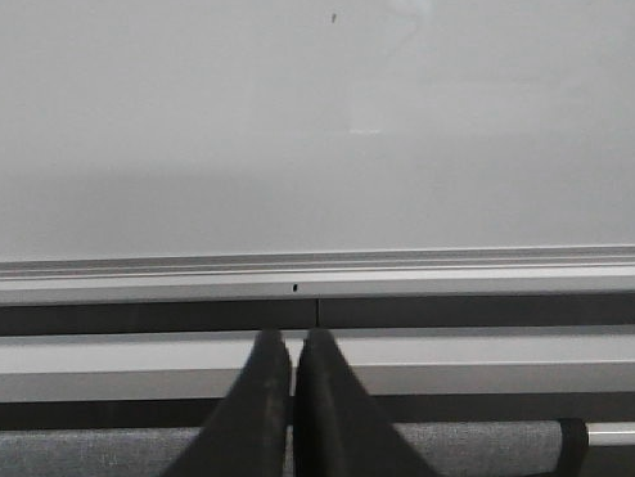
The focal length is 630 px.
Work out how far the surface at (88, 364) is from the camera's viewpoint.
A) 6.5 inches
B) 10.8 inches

B

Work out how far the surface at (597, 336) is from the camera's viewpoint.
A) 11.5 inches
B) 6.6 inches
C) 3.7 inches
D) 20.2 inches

A

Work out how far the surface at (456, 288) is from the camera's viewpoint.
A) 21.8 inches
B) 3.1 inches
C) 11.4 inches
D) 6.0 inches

C

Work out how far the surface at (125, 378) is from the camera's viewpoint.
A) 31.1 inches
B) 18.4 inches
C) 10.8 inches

C

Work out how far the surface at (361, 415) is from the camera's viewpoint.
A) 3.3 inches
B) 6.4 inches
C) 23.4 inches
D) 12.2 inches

A

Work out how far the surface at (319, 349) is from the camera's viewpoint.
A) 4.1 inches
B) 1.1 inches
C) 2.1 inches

A

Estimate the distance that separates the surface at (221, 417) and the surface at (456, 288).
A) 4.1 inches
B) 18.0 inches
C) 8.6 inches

C

